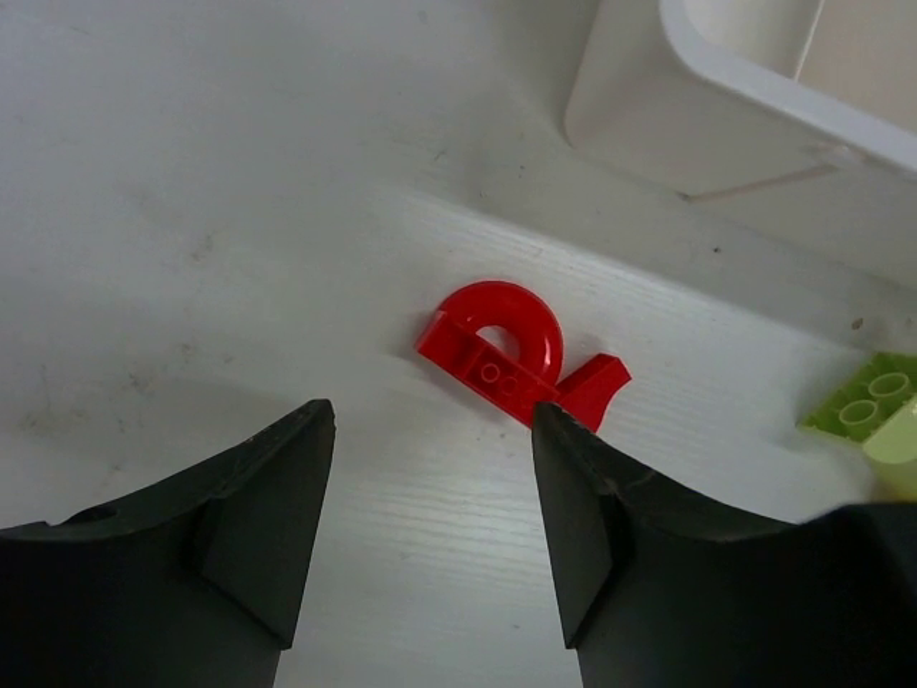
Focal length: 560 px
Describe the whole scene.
Two black gripper fingers reach in from the bottom over a scuffed white surface. Red toy brick pieces, one of them curved, lie near the middle. Part of a white container is at the top right, and green brick pieces are at the right edge.

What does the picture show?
A black gripper is over a white surface near some red toy brick pieces, with green bricks and a white container at the right.

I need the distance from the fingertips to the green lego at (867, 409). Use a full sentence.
The green lego at (867, 409) sits 0.167 m from the gripper's fingertips.

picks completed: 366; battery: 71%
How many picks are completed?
366 picks have been completed.

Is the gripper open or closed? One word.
Open

